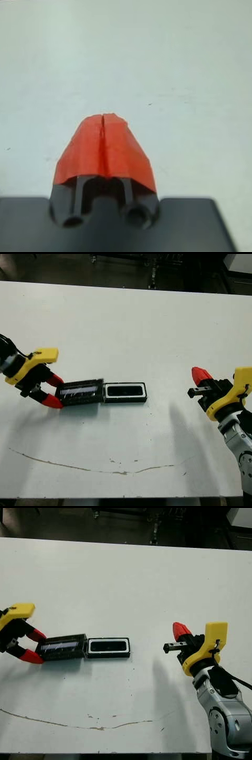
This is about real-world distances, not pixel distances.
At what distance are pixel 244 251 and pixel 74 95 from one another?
8.57 inches

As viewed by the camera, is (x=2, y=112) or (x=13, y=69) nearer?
(x=2, y=112)

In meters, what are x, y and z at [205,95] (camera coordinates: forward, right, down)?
(0.271, 0.084, -0.032)

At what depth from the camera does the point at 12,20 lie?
48.3cm

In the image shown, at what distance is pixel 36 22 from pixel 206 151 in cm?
41.3

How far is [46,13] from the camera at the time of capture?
49.8 centimetres

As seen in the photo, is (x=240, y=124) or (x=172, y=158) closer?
(x=172, y=158)

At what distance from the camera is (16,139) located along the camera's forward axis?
8.88 inches

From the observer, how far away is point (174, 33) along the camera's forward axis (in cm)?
39.7

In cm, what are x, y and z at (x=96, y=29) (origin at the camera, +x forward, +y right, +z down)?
(42.5, -5.2, -16.8)

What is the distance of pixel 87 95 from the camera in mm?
278

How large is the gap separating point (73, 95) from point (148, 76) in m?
0.10

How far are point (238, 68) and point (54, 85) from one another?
226 mm

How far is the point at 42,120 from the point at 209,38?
0.899ft

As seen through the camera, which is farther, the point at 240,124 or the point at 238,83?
the point at 238,83

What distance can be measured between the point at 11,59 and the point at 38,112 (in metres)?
0.15

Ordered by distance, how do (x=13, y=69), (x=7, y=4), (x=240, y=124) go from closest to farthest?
(x=240, y=124), (x=13, y=69), (x=7, y=4)

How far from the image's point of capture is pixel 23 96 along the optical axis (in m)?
0.28

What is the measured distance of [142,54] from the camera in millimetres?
348

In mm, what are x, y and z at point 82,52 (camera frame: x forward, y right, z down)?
(361, -66, -109)

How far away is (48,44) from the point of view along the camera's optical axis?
38.7 cm

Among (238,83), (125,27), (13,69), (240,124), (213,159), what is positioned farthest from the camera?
(125,27)

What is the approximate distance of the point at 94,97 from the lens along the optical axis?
0.902ft
